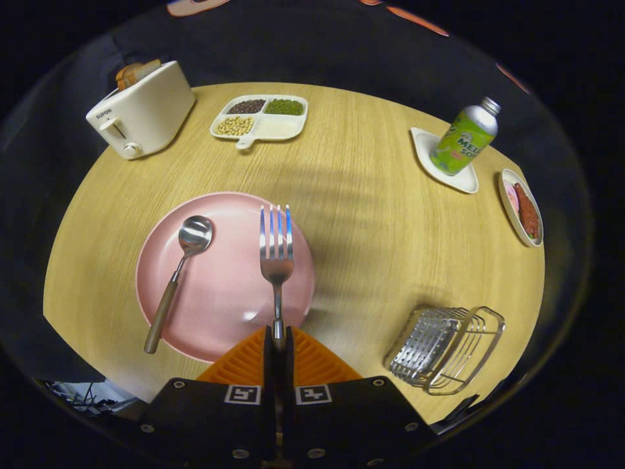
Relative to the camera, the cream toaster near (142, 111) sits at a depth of 185 millimeters.
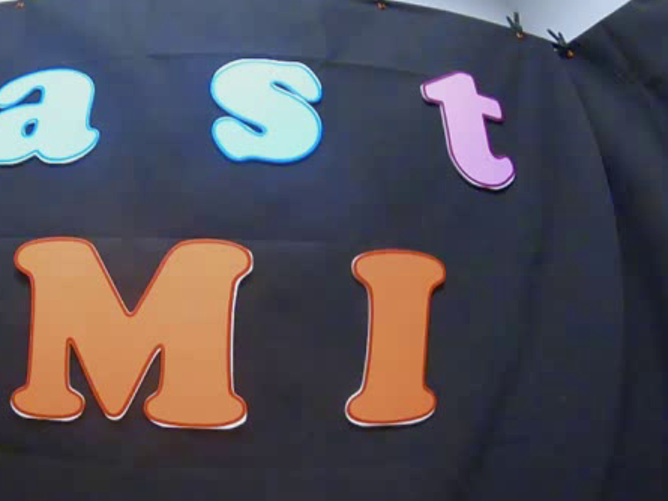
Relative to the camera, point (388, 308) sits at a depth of 772 millimeters.
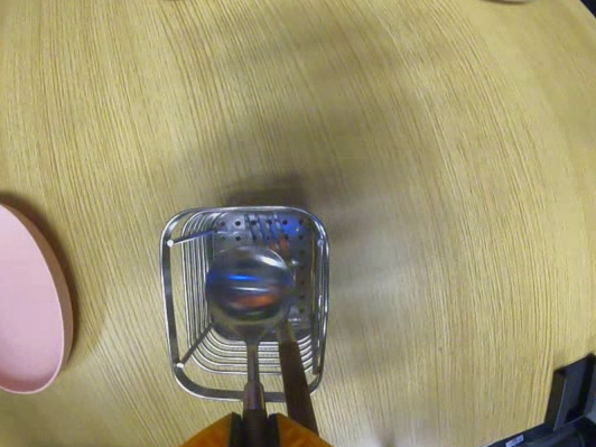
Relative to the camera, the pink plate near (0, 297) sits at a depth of 263 millimeters.
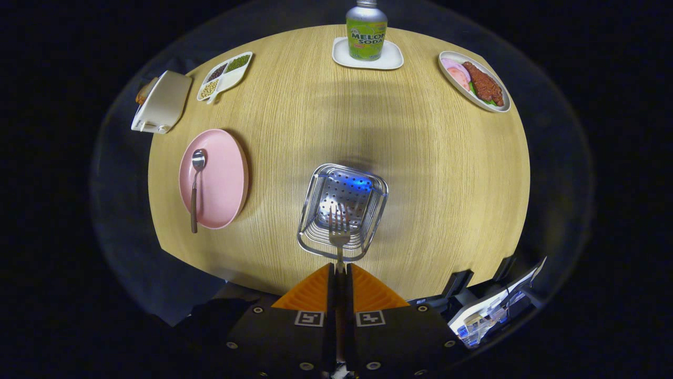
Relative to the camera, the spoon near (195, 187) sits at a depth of 271 millimeters.
